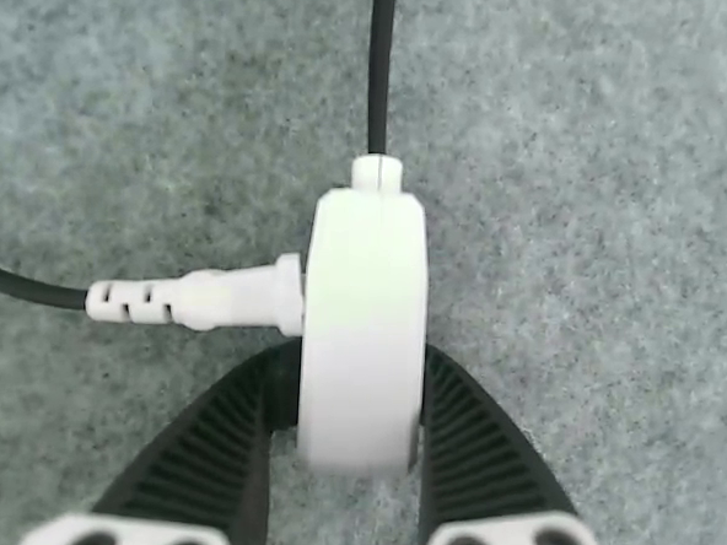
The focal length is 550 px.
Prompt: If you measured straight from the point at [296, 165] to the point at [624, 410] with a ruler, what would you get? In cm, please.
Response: About 9.3 centimetres

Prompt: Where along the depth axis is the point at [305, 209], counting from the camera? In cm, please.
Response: About 11.2 centimetres

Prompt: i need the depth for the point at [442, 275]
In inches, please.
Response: About 4.6 inches

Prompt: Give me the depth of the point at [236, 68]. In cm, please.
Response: About 10.9 centimetres

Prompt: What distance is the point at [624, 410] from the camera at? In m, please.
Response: About 0.127 metres

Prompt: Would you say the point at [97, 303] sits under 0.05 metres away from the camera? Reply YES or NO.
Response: NO

